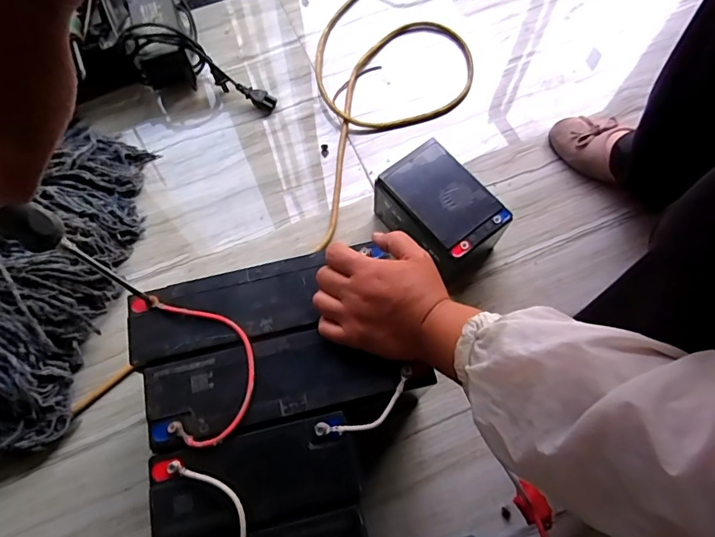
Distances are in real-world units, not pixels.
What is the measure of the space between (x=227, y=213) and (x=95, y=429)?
32.6 centimetres

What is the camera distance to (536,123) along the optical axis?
721 millimetres

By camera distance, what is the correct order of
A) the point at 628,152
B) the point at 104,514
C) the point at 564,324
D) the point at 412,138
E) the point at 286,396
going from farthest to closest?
the point at 412,138, the point at 628,152, the point at 104,514, the point at 286,396, the point at 564,324

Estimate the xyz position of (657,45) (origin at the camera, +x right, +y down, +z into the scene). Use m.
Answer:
(0.490, -0.364, 0.756)

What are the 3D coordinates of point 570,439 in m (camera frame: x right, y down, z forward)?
(0.112, 0.090, 0.243)

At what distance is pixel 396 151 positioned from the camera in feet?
2.33

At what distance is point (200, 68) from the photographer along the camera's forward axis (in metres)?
0.76

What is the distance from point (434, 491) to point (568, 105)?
0.60 m

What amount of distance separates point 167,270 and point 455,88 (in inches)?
20.63

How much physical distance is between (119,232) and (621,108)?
2.569 feet

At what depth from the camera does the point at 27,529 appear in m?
0.53

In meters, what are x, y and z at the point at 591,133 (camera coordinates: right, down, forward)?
(0.335, -0.193, 0.662)

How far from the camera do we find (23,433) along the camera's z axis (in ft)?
1.76

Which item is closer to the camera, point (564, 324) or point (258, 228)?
point (564, 324)

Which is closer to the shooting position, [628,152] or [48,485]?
[48,485]

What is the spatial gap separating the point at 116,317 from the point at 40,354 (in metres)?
0.09

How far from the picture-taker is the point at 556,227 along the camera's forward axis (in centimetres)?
65.5

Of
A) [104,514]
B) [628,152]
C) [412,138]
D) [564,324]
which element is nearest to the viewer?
[564,324]

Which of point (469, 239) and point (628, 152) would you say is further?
point (628, 152)

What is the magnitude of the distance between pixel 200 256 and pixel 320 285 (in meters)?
0.30

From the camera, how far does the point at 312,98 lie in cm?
74.6

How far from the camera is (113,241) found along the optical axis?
2.090 feet

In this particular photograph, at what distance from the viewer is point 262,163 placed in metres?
0.70
